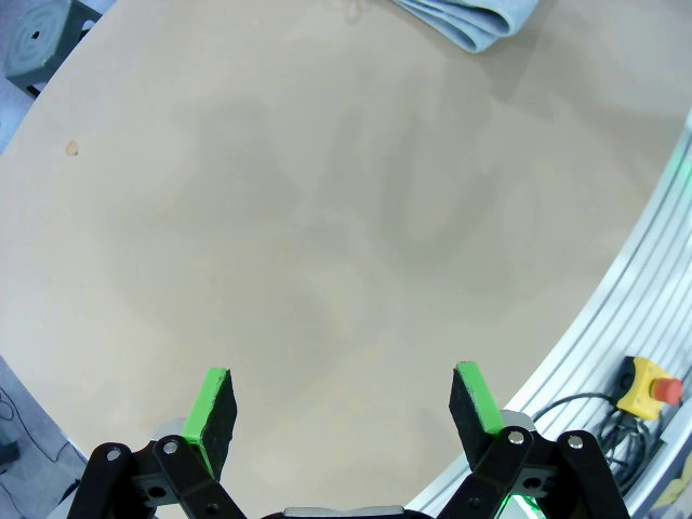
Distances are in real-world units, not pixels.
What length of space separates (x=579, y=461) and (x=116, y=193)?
38.9 cm

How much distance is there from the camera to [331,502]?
338 millimetres

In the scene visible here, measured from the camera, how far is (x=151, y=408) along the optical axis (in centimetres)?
33.2

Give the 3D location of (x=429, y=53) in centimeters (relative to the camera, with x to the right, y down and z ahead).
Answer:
(7.9, -19.9, 32.4)

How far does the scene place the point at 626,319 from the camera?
47.6cm

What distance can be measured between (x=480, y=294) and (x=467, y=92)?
18.6 centimetres

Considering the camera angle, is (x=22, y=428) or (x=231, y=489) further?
(x=22, y=428)

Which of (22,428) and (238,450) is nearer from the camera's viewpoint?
(238,450)

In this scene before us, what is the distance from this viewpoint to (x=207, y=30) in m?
0.319

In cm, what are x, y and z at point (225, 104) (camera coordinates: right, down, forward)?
(-10.8, -14.6, 32.3)

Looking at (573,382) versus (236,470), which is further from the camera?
(573,382)

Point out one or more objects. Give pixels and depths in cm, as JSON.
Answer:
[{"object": "towel", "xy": [466, 18], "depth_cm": 30.6}, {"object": "emergency-stop button", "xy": [648, 387], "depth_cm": 41.6}]

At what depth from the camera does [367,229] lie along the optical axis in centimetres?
32.9

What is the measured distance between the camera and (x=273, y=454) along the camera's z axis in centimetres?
33.6

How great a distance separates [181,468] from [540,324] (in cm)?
33.8

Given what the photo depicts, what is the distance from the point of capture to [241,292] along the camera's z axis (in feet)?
1.082

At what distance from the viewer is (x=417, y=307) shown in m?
0.332

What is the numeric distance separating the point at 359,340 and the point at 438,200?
138mm
